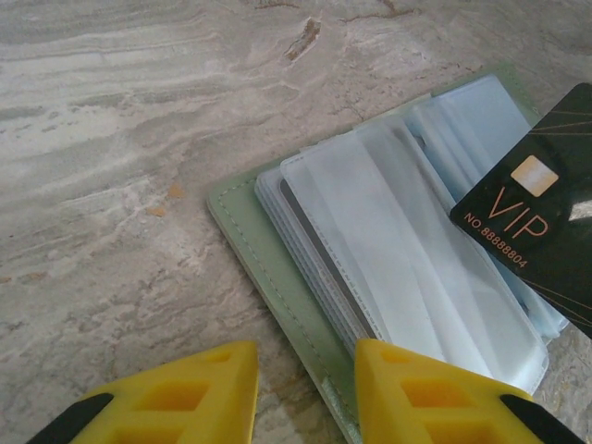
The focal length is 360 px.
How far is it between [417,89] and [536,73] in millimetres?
86

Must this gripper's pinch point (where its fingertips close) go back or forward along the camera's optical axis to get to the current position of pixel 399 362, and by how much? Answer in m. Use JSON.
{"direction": "back", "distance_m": 0.017}

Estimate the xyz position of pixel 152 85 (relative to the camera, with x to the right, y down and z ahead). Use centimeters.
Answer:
(-4.5, -4.1, 10.8)

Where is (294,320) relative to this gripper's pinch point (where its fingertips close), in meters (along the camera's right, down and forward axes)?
(-0.003, -0.008, 0.008)

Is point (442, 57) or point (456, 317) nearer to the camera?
point (456, 317)

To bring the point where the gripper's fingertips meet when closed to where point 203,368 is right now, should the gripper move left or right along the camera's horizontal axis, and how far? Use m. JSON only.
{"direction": "left", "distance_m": 0.021}

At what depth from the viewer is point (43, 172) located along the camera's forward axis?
0.091 metres

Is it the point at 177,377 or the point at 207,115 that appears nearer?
the point at 177,377

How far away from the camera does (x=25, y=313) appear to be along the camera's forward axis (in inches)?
3.21

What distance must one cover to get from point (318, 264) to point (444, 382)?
0.042 meters

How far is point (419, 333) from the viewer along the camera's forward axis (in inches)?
3.92

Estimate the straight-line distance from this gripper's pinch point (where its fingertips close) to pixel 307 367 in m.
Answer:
0.006

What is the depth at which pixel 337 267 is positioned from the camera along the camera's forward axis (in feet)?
0.320

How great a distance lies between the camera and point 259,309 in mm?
101

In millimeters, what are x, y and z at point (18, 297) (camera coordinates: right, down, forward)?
(-64, 17, 82)

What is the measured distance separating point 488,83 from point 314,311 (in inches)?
5.08

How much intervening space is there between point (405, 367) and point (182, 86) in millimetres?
100

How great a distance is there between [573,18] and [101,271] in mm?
287

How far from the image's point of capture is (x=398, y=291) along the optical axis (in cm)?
10.1

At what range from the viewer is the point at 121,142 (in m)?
0.100

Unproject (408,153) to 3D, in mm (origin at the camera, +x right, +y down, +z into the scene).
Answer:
(37, -24, 125)

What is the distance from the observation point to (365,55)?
0.476ft

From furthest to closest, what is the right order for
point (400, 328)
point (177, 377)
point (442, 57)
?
point (442, 57) > point (400, 328) > point (177, 377)

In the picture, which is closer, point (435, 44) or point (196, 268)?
point (196, 268)

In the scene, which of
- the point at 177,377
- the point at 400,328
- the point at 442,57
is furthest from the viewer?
the point at 442,57

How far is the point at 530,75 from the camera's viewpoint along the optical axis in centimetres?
18.5

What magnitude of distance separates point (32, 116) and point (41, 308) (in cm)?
5.0
